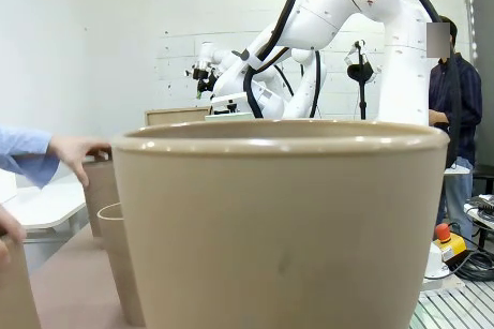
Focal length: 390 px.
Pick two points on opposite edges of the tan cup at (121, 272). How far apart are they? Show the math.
Real size ≈ 16.8 cm
Edge pixels: (107, 206), (133, 324)
Apparent size = sqrt((133 - 107)^2 + (324 - 206)^2) = 121 px
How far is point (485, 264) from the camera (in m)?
0.888
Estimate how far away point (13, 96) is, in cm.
192.8
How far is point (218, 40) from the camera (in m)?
3.267
